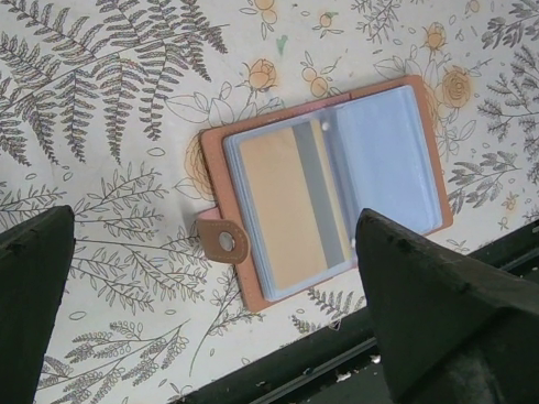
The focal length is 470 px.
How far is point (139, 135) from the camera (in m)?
0.244
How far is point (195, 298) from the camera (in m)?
0.253
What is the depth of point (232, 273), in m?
0.261
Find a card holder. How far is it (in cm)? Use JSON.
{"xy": [320, 160], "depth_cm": 27.4}
